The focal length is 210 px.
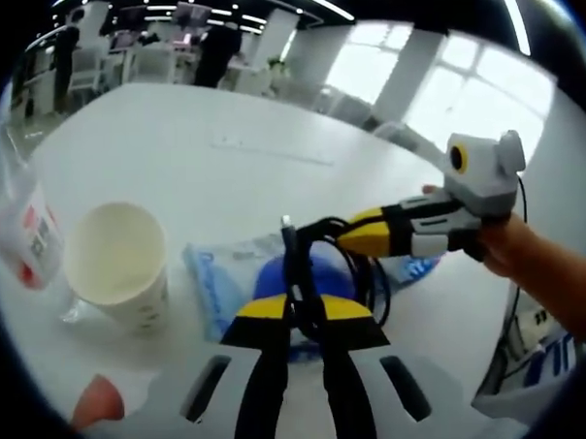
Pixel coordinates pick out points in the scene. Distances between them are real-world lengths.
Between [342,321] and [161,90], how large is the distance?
87.9 centimetres

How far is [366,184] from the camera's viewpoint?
1.558ft

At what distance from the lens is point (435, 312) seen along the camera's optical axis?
0.761 ft

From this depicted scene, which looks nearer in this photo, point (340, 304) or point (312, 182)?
point (340, 304)

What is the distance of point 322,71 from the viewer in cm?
368.9

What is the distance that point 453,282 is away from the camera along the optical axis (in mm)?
305

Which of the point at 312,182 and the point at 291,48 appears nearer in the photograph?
the point at 312,182

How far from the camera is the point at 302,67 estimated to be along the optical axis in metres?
4.280

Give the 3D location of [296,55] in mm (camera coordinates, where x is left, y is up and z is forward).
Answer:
(-37, 4589, 4433)

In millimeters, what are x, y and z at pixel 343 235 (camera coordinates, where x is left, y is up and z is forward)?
(-45, -14, 178)

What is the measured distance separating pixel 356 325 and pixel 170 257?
174mm

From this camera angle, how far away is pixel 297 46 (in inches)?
171.87

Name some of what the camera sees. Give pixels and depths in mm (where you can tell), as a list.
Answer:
- coiled black cable (313, 273)
- white tabletop (236, 148): 375 mm
- flat blue-and-white plastic packet (221, 273): 168 mm
- red-and-white label (22, 235)
- white paper cup (119, 265)

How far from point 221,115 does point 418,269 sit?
1.898 feet

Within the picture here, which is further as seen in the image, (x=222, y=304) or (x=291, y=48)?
(x=291, y=48)

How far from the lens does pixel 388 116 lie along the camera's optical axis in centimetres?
252.5

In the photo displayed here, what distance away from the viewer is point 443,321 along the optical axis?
8.77 inches

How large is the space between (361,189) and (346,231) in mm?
292
